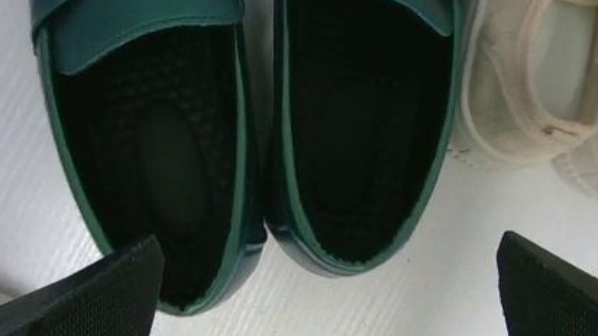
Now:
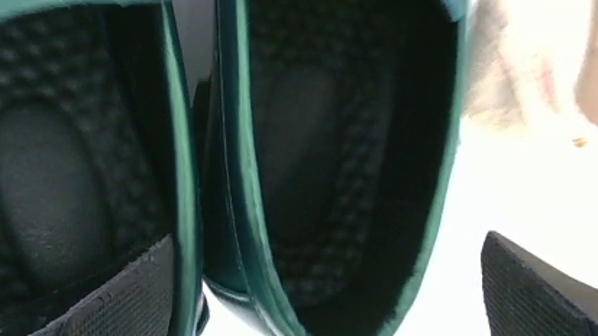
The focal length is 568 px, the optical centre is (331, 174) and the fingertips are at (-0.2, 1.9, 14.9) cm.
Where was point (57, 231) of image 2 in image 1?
[174, 189]
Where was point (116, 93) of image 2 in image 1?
[214, 95]
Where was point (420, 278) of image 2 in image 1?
[416, 220]
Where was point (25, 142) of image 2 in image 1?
[157, 129]
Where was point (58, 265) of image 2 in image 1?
[174, 213]
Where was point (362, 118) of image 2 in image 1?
[394, 119]
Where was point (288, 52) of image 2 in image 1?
[337, 71]
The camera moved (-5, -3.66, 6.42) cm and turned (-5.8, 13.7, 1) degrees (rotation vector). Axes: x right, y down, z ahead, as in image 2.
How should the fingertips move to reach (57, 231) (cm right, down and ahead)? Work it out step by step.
In image 1: (174, 189)
Lens distortion: small
Without the rotation = (174, 189) rotated by (5.8, -13.7, -1) degrees = (13, 134)
Shift in y = 134 - 231 = -97 px
Pixels from centre = 134 - 174 = -40 px
Depth = (focal length * move down - pixels from centre * move ahead) / shift = (568 * (-3.66) - (-40) * 6.42) / (-97) = (-2078.88 - (-256.8)) / (-97) = -1822.08 / (-97) = 18.8 cm
Right of the camera = (x - centre x) * depth / focal length = (57 - 331) * 18.8 / 568 = -9.1 cm
Down from the camera = (y - centre y) * depth / focal length = (231 - 174) * 18.8 / 568 = 1.9 cm
From the fingertips = (right, down, depth) - fingertips = (-9.1, 1.9, 18.8) - (-0.2, 1.9, 14.9) = (-8.9, 0.0, 3.9) cm
Between the fingers? no
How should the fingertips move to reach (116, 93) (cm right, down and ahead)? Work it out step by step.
In image 1: (214, 95)
Lens distortion: small
Without the rotation = (214, 95) rotated by (5.8, -13.7, -1) degrees = (56, 29)
Shift in y = 29 - 93 = -64 px
Pixels from centre = 29 - 174 = -145 px
Depth = (focal length * move down - pixels from centre * move ahead) / shift = (568 * (-3.66) - (-145) * 6.42) / (-64) = (-2078.88 - (-930.9)) / (-64) = -1147.98 / (-64) = 17.9 cm
Right of the camera = (x - centre x) * depth / focal length = (116 - 331) * 17.9 / 568 = -6.8 cm
Down from the camera = (y - centre y) * depth / focal length = (93 - 174) * 17.9 / 568 = -2.6 cm
From the fingertips = (right, down, depth) - fingertips = (-6.8, -2.6, 17.9) - (-0.2, 1.9, 14.9) = (-6.6, -4.5, 3.0) cm
Between the fingers? no
